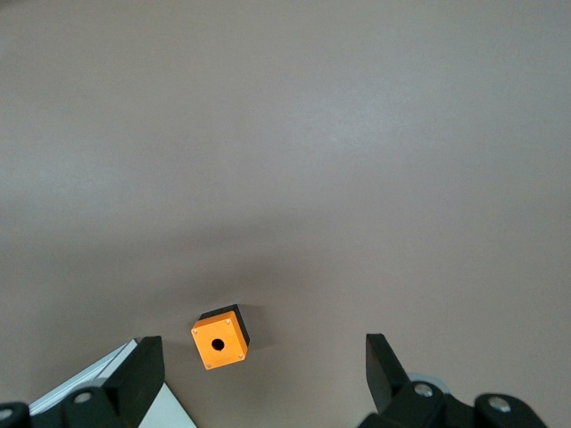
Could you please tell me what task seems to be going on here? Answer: Possibly reaching for a small object
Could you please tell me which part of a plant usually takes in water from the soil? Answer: The roots
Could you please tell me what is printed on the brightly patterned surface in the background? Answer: The surface is actually plain and greyish, with no pattern or print on it.
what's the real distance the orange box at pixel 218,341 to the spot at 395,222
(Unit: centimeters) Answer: 37.2 centimeters
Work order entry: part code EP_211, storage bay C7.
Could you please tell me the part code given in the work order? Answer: EP_211
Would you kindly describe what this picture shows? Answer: A small orange and black block with a dark round spot lies on a plain greyish surface, with black gripper parts and a white angular piece along the bottom edge.
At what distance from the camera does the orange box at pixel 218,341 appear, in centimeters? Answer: 60.0 centimeters
